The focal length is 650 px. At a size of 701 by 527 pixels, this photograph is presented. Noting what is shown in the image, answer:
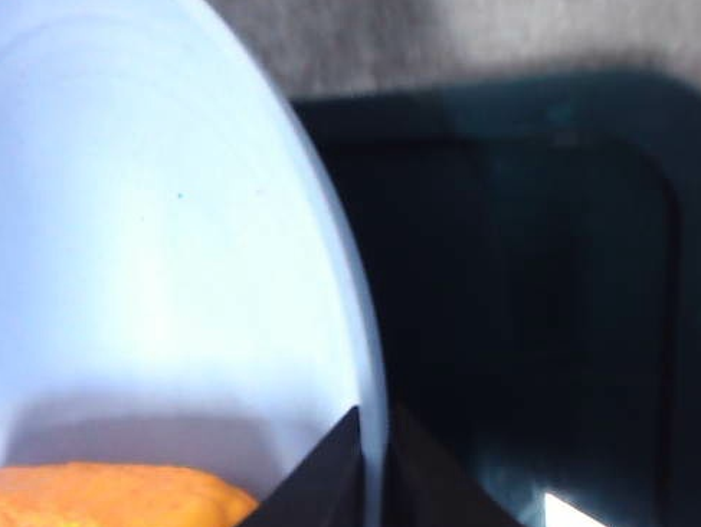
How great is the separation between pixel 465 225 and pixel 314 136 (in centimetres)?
4.0

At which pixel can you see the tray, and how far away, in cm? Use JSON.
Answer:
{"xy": [536, 313], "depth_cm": 11.9}

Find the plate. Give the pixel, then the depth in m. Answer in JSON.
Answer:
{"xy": [118, 242], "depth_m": 0.173}

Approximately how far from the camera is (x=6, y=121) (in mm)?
181

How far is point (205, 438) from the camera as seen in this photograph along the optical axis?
159mm

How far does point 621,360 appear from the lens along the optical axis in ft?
0.37

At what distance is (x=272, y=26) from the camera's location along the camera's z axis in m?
0.15

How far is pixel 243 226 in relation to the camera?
0.14 meters

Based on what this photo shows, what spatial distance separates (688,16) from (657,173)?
0.03m

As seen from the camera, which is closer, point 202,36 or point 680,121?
point 680,121

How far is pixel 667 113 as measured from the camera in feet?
0.33

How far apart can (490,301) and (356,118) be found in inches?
1.84

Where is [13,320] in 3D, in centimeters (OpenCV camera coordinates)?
(-10.1, 1.7, 20.0)

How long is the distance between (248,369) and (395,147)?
0.06 m

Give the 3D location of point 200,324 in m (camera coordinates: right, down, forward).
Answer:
(-0.037, 0.015, 0.160)

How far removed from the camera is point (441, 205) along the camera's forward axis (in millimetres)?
128

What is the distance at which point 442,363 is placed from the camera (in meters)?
0.13

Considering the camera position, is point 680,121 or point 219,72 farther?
point 219,72

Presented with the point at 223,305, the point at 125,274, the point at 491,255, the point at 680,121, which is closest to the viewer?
the point at 680,121
